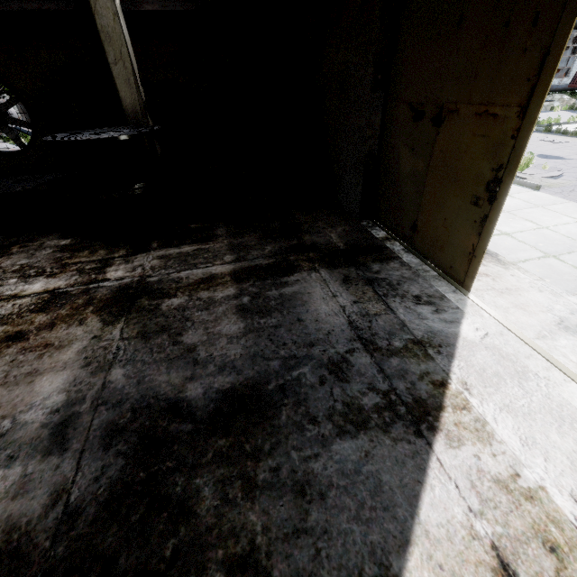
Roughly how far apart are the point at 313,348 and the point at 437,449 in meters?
1.41

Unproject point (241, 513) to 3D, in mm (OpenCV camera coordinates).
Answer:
(-325, 1543, 1979)

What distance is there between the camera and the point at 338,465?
220cm

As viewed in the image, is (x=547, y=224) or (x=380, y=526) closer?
(x=380, y=526)

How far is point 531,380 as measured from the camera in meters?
2.71

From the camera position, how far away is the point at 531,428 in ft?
7.72

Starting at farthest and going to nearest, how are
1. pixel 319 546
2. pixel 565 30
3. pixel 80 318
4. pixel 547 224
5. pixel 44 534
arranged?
pixel 547 224 → pixel 80 318 → pixel 565 30 → pixel 44 534 → pixel 319 546

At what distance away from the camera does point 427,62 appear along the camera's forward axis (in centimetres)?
381

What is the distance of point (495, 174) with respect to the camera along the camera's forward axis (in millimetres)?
3156

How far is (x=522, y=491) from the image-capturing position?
2.00 m

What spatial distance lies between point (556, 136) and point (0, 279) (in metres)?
21.9

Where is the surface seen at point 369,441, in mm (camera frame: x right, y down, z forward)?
(652, 1235, 2332)

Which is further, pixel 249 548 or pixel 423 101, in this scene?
pixel 423 101

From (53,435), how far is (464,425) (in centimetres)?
350

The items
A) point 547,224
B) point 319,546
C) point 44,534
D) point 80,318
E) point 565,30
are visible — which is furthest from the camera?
point 547,224

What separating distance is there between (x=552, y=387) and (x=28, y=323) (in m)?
5.94

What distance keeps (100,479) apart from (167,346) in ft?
4.45

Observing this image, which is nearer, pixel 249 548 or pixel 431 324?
pixel 249 548

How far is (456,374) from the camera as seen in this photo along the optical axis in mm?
2811

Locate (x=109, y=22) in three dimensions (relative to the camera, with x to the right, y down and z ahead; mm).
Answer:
(-3564, -5288, 5746)

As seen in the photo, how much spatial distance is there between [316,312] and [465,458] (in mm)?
2031

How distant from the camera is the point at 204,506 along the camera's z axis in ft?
6.63

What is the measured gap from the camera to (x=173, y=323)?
363cm
